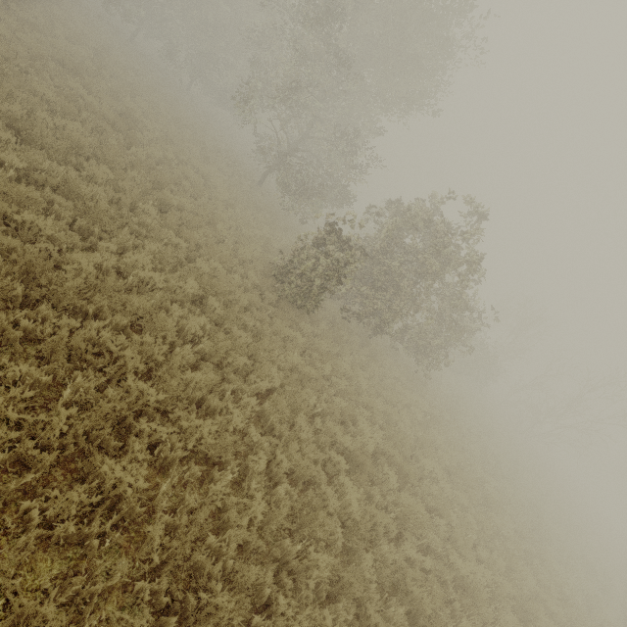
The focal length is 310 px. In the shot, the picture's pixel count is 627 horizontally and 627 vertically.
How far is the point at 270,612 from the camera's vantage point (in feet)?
13.6

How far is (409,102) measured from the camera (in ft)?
63.6

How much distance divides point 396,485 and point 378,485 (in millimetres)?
549

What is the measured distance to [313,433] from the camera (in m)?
7.48

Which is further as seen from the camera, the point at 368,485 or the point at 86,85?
the point at 86,85

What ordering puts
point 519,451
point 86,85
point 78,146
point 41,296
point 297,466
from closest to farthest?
point 41,296
point 297,466
point 78,146
point 86,85
point 519,451

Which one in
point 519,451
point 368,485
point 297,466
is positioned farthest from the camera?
point 519,451

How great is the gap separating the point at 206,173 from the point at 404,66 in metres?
13.4

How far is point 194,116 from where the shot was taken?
27.1 metres

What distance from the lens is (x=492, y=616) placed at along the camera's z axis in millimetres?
7184

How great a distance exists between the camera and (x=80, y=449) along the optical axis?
160 inches

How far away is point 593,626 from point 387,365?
35.8 feet

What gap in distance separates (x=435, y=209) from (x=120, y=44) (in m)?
30.0

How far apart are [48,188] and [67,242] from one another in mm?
1595

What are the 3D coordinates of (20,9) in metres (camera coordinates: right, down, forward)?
(-12.08, -12.52, 12.91)

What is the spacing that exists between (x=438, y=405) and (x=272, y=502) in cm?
1431

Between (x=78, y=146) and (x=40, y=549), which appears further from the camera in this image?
(x=78, y=146)

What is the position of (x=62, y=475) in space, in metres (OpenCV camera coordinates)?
(-3.00, 1.94, 3.74)

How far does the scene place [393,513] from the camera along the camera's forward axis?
23.3 ft

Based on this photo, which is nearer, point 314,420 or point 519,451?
point 314,420

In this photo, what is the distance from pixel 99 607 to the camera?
10.5 feet

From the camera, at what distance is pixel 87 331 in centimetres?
489

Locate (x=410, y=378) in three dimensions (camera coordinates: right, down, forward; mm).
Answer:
(5179, 3461, 16656)
